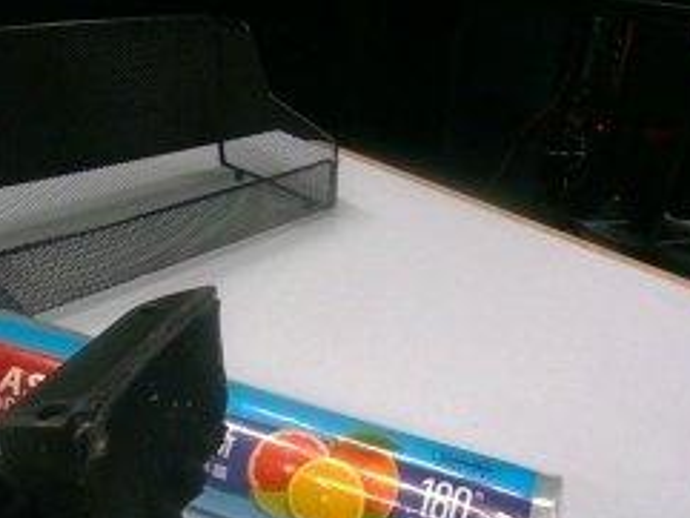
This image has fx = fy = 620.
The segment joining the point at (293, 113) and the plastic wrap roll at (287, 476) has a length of 41 cm.
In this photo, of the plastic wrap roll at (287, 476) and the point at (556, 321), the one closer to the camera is the plastic wrap roll at (287, 476).
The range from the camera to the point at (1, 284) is 41 cm.
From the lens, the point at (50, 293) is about 44 cm away.
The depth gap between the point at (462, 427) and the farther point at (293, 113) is 25 cm.
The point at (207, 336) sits 9 cm from the camera.
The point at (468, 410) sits 37 cm from the camera.
